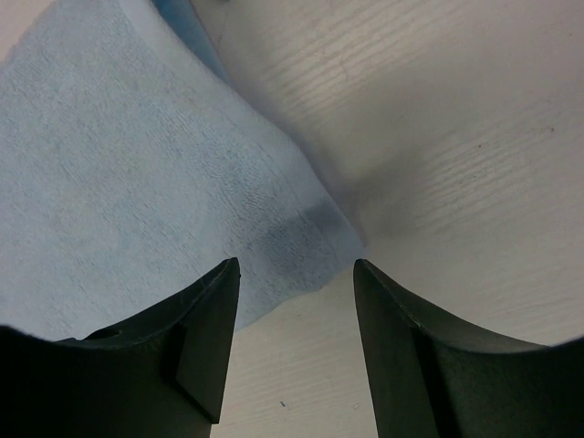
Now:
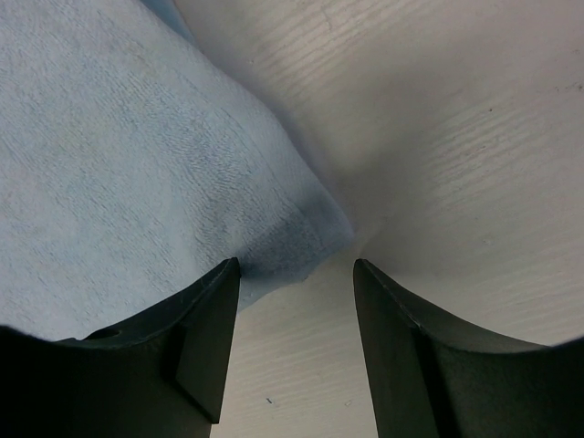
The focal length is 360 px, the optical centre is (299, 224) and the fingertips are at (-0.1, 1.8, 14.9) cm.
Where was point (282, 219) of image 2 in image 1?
[302, 236]
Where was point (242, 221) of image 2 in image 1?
[266, 239]
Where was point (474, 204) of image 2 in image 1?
[467, 225]
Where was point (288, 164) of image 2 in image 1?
[310, 189]
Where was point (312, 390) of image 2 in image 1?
[323, 393]
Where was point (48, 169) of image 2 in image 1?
[99, 189]
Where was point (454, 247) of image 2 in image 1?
[452, 262]
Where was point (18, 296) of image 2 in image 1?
[59, 302]
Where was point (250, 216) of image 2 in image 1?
[273, 234]
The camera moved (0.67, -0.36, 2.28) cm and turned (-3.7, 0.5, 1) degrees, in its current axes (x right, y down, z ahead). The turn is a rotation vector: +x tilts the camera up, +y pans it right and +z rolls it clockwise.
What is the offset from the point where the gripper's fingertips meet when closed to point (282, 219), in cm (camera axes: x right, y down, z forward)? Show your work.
In image 1: (302, 236)
Lens distortion: small
Corrected for the turn = (302, 236) rotated by (3.7, -0.5, -1) degrees = (299, 213)
Parallax in x = 299 − 282 = 17 px
Pixels from centre = 299 − 299 = 0 px
Depth = (focal length × move right − pixels from centre × move ahead) ÷ parallax = (360 × 0.67 − 0 × 2.28) ÷ 17 = (241.2 − 0) ÷ 17 = 241.2 ÷ 17 = 14.2 cm
Right of the camera = (x − centre x) × depth ÷ focal length = (282 − 299) × 14.2 ÷ 360 = -0.7 cm
Down from the camera = (y − centre y) × depth ÷ focal length = (219 − 224) × 14.2 ÷ 360 = -0.2 cm
Offset = (right, down, depth) − fingertips = (-0.7, -0.2, 14.2) − (-0.1, 1.8, 14.9) = (-0.6, -2.0, -0.7) cm
Would the fingertips close on that exact spot? no
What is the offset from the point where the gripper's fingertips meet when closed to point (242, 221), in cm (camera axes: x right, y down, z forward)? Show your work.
In image 1: (266, 239)
Lens distortion: small
Corrected for the turn = (266, 239) rotated by (3.7, -0.5, -1) degrees = (263, 216)
Parallax in x = 263 − 242 = 21 px
Pixels from centre = 263 − 299 = -36 px
Depth = (focal length × move right − pixels from centre × move ahead) ÷ parallax = (360 × 0.67 − (-36) × 2.28) ÷ 21 = (241.2 − (-82.08)) ÷ 21 = 323.28 ÷ 21 = 15.4 cm
Right of the camera = (x − centre x) × depth ÷ focal length = (242 − 299) × 15.4 ÷ 360 = -2.4 cm
Down from the camera = (y − centre y) × depth ÷ focal length = (221 − 224) × 15.4 ÷ 360 = -0.1 cm
Offset = (right, down, depth) − fingertips = (-2.4, -0.1, 15.4) − (-0.1, 1.8, 14.9) = (-2.3, -1.9, 0.5) cm
Would the fingertips close on that exact spot? no
